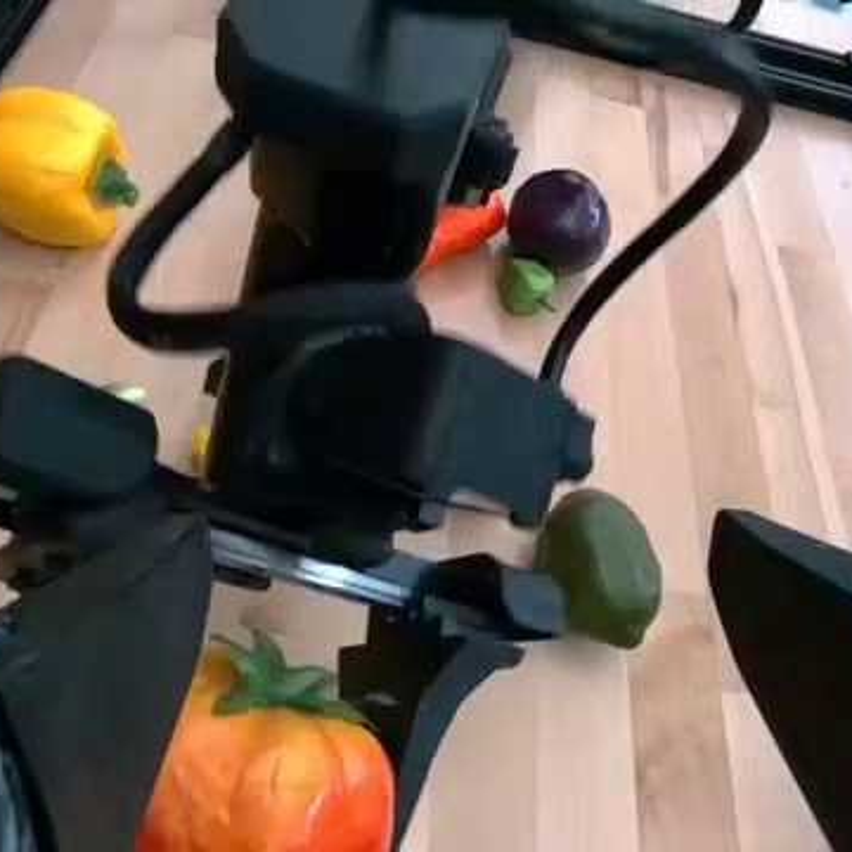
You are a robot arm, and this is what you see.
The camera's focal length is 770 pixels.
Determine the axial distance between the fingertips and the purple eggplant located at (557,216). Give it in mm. 399 mm.
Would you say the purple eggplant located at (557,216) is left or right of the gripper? Right!
